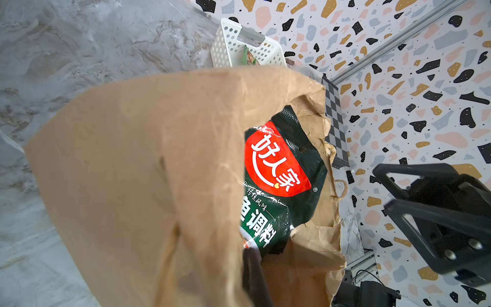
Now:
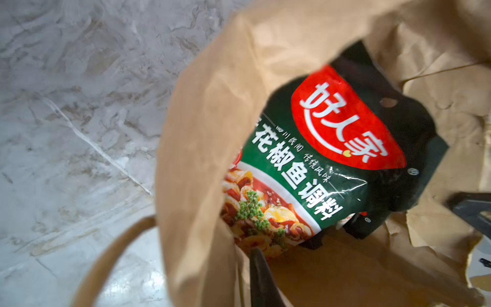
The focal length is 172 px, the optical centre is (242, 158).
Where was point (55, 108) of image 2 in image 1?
out of view
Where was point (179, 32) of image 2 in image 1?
[141, 44]
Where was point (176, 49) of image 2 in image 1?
[137, 60]
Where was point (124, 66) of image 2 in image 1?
[75, 71]
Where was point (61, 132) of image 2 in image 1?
out of view
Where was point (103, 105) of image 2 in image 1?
[45, 110]
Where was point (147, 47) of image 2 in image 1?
[104, 54]
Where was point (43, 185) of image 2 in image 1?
out of view
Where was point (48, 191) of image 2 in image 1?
out of view
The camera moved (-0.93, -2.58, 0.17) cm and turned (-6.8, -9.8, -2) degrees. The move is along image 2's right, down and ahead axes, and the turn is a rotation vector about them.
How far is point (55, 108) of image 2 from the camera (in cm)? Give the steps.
In image 1: out of view, so can't triangulate
Estimated depth ~ 25.9 cm
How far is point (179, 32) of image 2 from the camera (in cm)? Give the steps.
In image 1: (141, 44)
Lens distortion: small, but non-square pixels can throw off triangulation
Estimated depth ~ 35.3 cm
